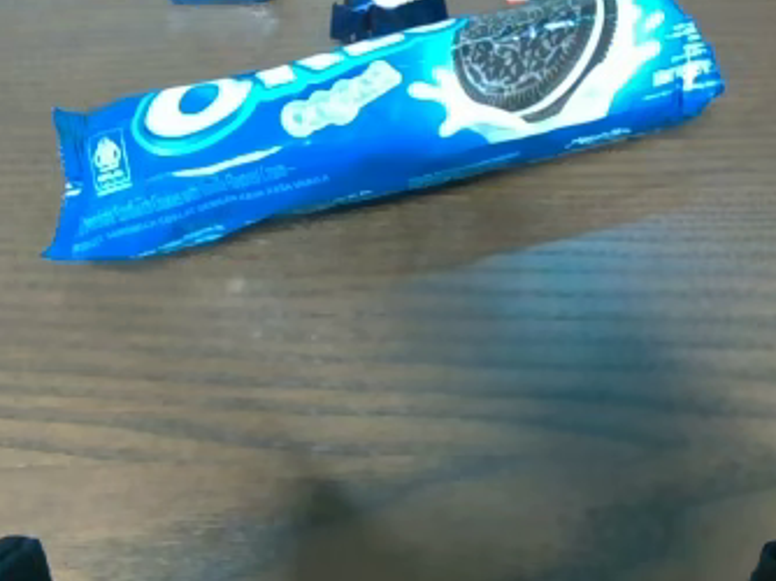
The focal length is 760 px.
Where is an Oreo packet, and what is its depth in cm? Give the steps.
Pixel: (444, 101)
Endpoints: (65, 191), (704, 44)
Size in pixels = √((704 − 65)² + (191 − 44)²) = 656 px
Real size ≈ 17.0 cm
Depth = focal length × real size ÷ size in pixels = 760 × 17.0 ÷ 656 = 19.7 cm
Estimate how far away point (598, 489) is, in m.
0.181
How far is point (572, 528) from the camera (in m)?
0.177
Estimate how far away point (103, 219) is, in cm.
19.4
